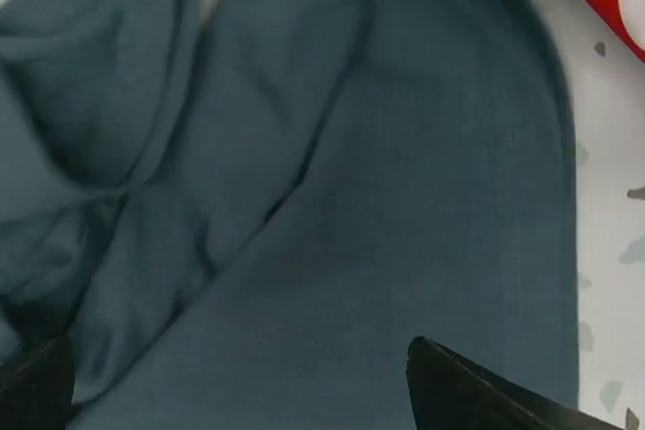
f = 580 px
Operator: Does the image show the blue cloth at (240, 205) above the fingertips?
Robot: yes
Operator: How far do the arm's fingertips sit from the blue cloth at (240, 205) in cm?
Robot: 9.7
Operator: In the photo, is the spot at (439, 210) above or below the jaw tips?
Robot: above
